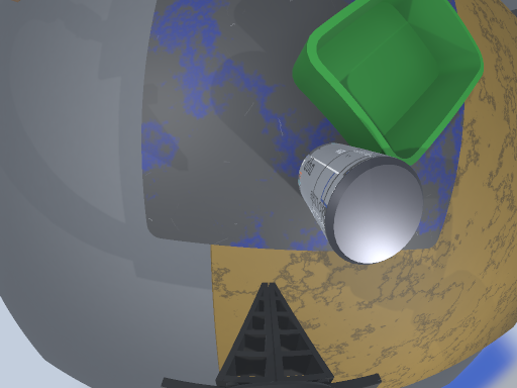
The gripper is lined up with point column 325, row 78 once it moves 38 mm right and 143 mm up.
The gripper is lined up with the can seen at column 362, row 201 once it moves 52 mm right and 68 mm up.
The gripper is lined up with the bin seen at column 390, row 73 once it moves 137 mm right and 179 mm up.
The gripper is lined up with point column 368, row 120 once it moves 71 mm right and 117 mm up.
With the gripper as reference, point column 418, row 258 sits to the right.
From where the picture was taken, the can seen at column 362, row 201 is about 118 mm away.
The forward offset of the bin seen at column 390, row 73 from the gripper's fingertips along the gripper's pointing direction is 93 mm.
